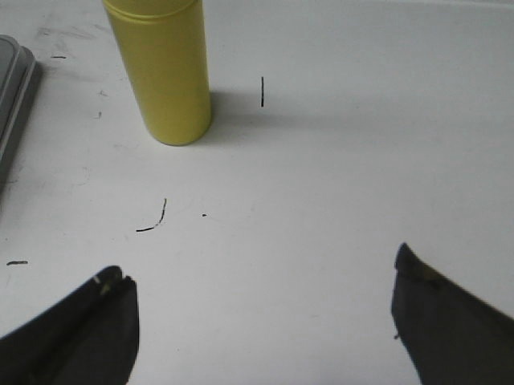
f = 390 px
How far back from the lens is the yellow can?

Approximately 255 millimetres.

